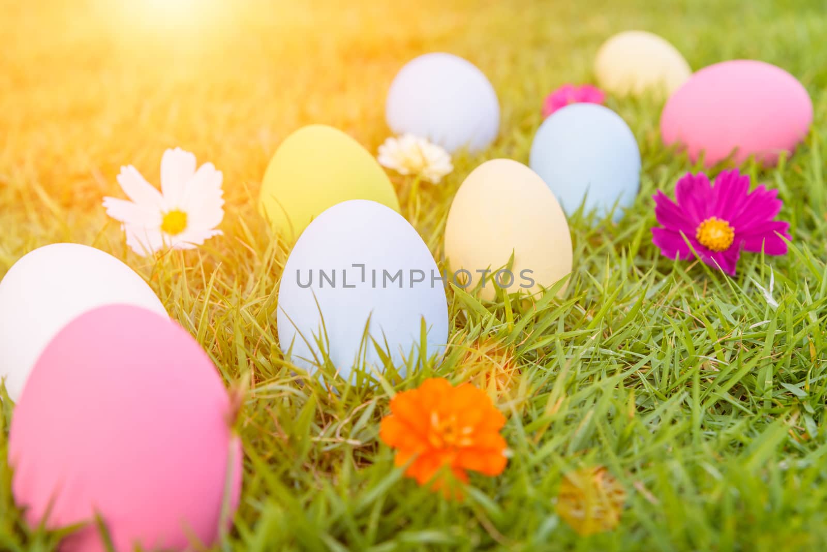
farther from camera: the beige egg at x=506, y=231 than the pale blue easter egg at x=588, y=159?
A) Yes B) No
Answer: B
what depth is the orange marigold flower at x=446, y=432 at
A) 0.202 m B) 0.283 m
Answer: A
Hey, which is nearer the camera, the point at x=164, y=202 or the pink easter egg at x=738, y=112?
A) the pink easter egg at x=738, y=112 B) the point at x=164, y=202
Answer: B
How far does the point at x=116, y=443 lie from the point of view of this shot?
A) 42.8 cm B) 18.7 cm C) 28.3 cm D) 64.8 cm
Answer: B
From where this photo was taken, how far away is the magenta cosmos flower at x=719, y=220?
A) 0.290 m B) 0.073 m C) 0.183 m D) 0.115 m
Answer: A
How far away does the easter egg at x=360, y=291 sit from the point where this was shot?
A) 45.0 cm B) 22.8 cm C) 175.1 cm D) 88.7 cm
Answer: B
